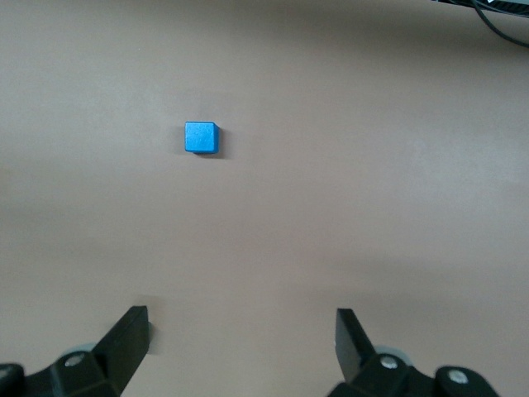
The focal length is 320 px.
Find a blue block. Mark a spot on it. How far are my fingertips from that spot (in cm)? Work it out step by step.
Where the fingertips would meet: pixel (245, 316), depth ≈ 16.4 cm
Blue block: pixel (201, 132), depth ≈ 53.3 cm
Ahead = object depth - fingertip depth = 53.3 - 16.4 = 36.9 cm
Right of the fingertips ≈ -9.8 cm
Down from the fingertips ≈ -17.2 cm
Straight-line distance = √(ahead² + right² + down²) = √(36.9² + (-9.8)² + (-17.2)²) = 41.9 cm
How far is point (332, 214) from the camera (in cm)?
59.3
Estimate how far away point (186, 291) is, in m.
0.610
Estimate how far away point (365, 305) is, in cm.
60.9
